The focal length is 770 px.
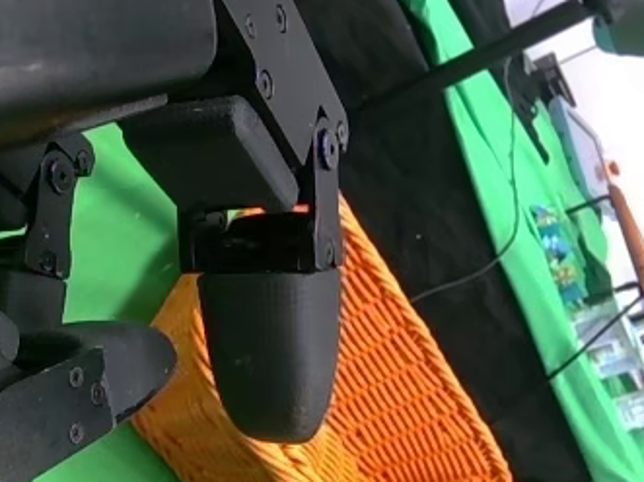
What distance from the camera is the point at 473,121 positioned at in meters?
0.85

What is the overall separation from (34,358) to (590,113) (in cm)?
182.3

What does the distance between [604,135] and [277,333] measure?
5.950 ft

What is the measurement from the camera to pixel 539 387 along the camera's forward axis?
3.132 ft

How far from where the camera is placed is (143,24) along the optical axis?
3.10 inches

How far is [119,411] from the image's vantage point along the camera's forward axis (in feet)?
0.39

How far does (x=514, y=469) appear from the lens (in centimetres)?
102.9

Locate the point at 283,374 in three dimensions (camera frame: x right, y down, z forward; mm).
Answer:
(-7, 24, 137)

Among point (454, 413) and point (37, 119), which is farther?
point (454, 413)

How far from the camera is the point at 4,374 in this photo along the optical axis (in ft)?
0.31

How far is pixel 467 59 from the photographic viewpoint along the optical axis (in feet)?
2.49

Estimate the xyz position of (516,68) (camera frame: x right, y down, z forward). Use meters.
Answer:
(0.278, -0.248, 1.159)

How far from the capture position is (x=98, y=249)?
14.30 inches

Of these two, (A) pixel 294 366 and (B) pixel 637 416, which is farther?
(B) pixel 637 416

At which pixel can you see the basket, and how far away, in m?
(376, 420), 0.487 m

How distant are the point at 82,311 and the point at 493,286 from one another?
24.90 inches

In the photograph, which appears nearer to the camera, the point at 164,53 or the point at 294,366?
the point at 164,53

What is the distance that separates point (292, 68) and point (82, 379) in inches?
2.39
